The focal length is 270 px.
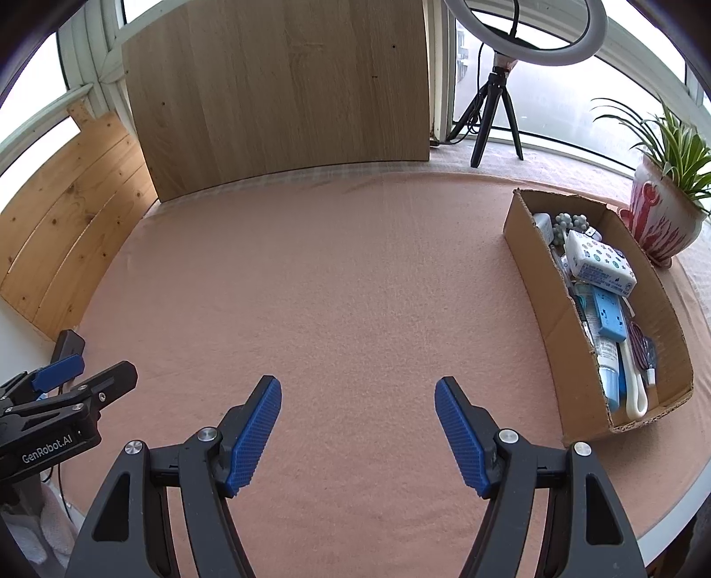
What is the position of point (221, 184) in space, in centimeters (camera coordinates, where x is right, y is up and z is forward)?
(-26.0, 23.9, 44.3)

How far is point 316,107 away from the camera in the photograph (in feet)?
1.143

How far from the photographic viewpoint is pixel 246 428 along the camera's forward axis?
0.077 m

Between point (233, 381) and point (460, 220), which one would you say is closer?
point (233, 381)

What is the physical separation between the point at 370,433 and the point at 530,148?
65.9 centimetres

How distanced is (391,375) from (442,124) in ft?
1.603

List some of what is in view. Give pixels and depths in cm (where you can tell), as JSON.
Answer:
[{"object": "white dotted packet", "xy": [597, 262]}, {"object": "blue power strip", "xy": [607, 313]}, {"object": "potted plant", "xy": [662, 209]}, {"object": "ring light", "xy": [525, 30]}, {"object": "cardboard box", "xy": [546, 283], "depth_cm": 20.1}]

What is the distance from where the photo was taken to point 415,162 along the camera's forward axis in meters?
0.411

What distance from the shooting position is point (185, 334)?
25.6 cm

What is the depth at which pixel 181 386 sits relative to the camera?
0.729 ft

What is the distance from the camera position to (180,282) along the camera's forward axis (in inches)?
11.93

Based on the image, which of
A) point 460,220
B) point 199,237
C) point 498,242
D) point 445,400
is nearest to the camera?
point 445,400

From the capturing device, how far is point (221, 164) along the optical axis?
0.413 meters

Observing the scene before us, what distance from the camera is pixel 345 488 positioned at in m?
0.168

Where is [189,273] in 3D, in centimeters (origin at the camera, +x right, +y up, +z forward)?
(-21.9, 4.6, 30.9)

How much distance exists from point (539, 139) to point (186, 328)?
77.9 cm

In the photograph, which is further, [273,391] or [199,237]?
[199,237]

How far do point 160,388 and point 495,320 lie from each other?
34.0 cm
